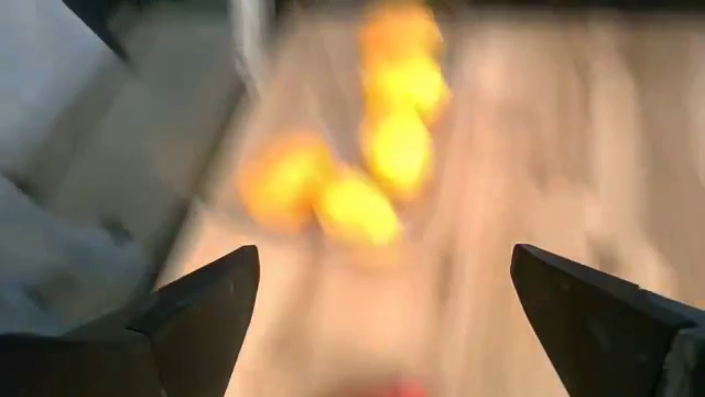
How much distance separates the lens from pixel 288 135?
1.133 ft

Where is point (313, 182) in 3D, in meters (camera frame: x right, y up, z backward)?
(-0.033, 0.013, -0.266)

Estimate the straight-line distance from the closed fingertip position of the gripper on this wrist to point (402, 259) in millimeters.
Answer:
165

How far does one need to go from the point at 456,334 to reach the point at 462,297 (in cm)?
2.6

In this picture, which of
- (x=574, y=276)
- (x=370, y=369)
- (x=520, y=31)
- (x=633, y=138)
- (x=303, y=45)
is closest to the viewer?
(x=574, y=276)

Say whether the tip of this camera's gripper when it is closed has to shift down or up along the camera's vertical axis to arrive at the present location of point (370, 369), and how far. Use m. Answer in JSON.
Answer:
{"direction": "down", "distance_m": 0.097}

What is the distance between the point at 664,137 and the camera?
0.269m

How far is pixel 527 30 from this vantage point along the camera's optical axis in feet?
1.117

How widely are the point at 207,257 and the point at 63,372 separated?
27.9cm

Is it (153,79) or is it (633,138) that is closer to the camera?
(633,138)

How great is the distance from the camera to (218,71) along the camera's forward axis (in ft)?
1.337

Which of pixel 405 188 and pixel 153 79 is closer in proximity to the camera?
pixel 405 188

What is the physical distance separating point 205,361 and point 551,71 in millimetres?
349

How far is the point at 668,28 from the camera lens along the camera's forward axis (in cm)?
30.9

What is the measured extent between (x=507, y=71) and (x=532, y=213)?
0.463 ft

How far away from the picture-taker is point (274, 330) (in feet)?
0.876

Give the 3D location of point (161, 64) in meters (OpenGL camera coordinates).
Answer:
(-0.241, 0.167, -0.434)

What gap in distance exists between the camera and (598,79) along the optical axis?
0.302m

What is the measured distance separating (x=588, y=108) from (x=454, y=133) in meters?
0.110

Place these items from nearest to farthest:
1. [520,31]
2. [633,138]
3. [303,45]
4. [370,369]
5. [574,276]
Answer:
[574,276]
[370,369]
[633,138]
[520,31]
[303,45]

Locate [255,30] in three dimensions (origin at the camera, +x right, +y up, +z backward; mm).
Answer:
(-100, 165, -345)

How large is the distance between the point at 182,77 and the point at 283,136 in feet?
0.564

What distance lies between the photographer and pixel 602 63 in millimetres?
307

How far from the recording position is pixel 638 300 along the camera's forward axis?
69 mm

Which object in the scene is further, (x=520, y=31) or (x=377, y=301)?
(x=520, y=31)

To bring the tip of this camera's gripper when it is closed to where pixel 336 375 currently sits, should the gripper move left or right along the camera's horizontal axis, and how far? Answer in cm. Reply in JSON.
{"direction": "left", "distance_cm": 2.5}

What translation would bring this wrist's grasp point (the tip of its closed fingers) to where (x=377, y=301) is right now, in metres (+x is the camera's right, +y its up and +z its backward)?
(0.004, -0.055, -0.152)
